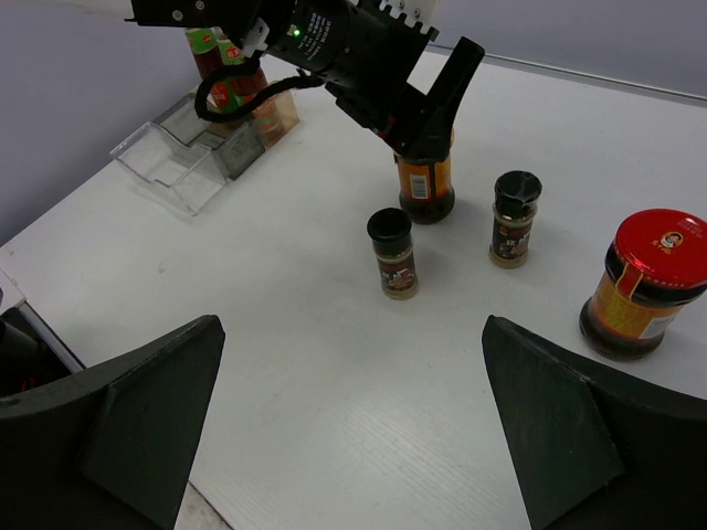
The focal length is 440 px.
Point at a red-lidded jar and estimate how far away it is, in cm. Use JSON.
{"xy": [656, 256], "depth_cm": 28.9}
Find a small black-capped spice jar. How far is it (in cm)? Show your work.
Position in the image: (389, 225)
Opposite edges: (377, 258), (412, 250)
Span in the image = sqrt((412 - 377)^2 + (258 - 250)^2) = 36 px
Real span ≈ 3.4 cm
Depth = focal length * real span / span in the image = 440 * 3.4 / 36 = 41.6 cm
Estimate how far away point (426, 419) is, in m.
0.385
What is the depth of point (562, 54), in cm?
65.2
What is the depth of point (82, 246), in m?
0.619
